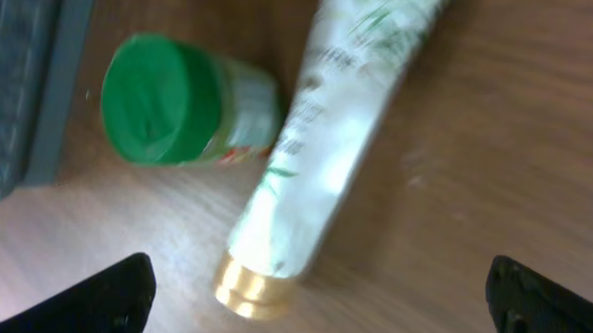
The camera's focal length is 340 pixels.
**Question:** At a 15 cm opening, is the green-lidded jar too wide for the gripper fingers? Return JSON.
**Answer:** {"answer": false}

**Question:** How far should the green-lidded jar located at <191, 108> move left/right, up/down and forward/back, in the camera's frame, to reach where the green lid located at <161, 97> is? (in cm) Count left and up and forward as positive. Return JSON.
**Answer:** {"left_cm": 1.7, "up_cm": 0.6, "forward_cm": 0.5}

